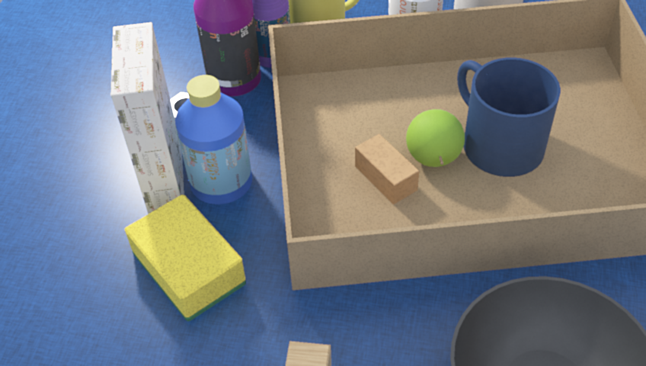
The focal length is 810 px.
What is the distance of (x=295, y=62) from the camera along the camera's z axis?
941mm

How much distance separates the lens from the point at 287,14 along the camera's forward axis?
930mm

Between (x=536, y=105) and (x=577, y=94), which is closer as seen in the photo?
(x=536, y=105)

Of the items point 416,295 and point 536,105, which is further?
point 536,105

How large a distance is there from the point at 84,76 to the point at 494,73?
0.479 metres

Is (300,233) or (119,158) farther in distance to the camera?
(119,158)

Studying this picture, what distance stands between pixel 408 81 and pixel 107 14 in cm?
40.3

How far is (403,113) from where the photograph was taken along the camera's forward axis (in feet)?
2.979

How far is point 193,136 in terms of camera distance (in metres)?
0.766

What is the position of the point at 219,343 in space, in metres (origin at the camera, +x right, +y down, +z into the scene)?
(-0.093, 0.144, 0.731)

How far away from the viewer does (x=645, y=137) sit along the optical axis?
873 millimetres

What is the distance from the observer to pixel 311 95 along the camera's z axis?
932mm

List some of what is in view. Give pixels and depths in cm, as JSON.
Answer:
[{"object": "box", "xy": [146, 114], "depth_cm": 71.9}, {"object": "mug", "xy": [505, 133], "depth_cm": 79.7}, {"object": "sponge", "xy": [186, 257], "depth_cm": 74.4}]

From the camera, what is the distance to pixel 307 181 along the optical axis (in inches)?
33.38

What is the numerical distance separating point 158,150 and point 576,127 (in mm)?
449

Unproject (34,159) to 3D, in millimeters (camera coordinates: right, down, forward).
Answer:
(-313, -25, 885)

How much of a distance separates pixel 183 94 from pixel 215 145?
16.6cm

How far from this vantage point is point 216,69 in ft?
2.990
